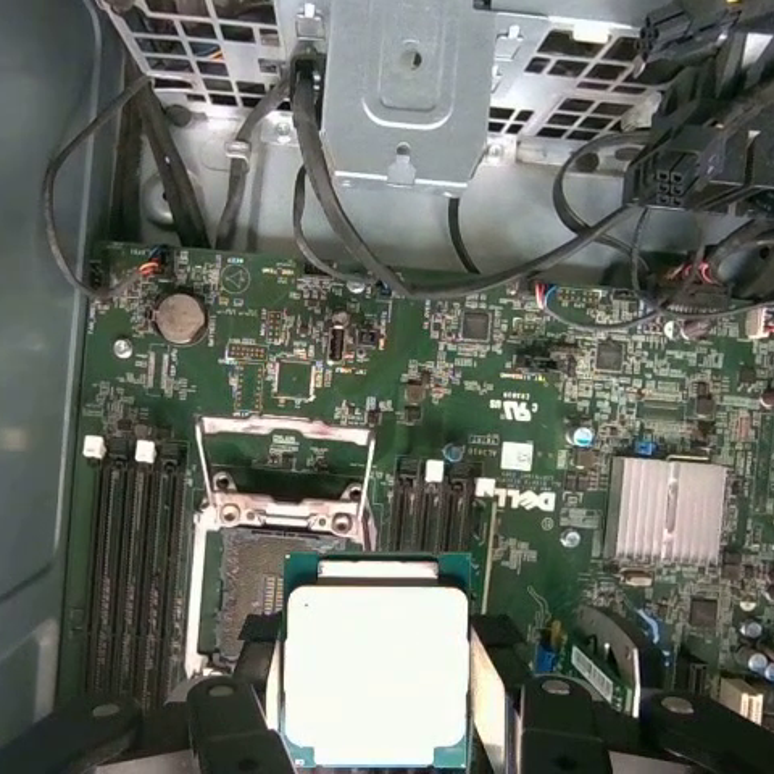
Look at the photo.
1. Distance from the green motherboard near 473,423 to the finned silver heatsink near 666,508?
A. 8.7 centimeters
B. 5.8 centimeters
A
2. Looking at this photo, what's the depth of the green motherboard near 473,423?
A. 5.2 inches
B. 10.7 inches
B
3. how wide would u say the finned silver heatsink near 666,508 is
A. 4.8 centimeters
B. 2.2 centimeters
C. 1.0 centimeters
A
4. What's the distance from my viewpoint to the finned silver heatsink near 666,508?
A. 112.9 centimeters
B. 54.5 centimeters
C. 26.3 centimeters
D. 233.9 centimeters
C
